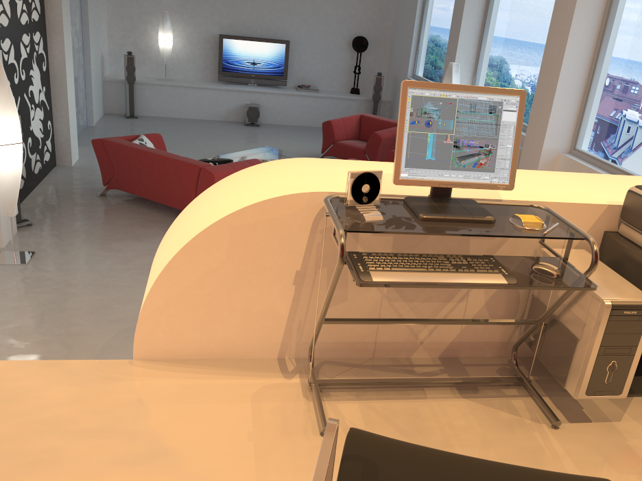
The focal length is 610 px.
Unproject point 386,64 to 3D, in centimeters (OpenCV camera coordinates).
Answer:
(135, -363, 1257)

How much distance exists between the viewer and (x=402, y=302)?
2530 millimetres

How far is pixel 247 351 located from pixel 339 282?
479 millimetres

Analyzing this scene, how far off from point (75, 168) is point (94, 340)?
4.45 metres

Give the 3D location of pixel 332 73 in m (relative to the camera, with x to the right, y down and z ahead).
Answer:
(0.23, -3.42, 12.48)

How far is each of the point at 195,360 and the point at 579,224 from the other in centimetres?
168

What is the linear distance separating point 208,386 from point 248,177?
2.86 ft

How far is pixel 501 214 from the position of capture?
2.26 m

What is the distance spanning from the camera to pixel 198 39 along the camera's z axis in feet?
38.9

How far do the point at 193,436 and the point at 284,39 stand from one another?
1106cm

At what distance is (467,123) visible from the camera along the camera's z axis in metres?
2.13

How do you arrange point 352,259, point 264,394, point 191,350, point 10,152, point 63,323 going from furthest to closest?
point 10,152
point 63,323
point 191,350
point 264,394
point 352,259

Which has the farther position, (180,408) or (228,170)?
(228,170)

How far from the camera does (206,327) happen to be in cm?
244

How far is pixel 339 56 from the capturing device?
487 inches

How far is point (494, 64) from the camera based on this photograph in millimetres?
7951

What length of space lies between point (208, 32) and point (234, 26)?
0.53m

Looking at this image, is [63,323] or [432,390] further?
[63,323]

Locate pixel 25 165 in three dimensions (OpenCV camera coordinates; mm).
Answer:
(-3300, -837, 6849)

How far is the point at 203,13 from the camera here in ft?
38.4

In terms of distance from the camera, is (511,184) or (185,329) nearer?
(511,184)

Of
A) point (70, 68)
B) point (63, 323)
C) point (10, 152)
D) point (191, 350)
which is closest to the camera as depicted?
point (191, 350)
